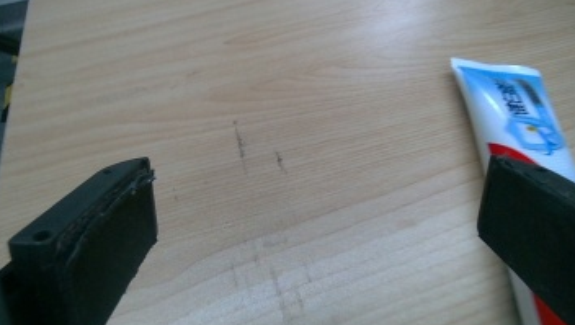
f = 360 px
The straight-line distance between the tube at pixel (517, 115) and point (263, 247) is 15.6 cm.
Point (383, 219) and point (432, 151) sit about 5.6 cm from each other.
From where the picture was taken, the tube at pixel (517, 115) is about 19.6 cm away.
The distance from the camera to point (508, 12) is 28.0 cm.
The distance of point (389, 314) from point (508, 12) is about 25.6 cm.
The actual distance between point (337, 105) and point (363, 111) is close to 1.8 cm.
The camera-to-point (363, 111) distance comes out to 23.1 cm.
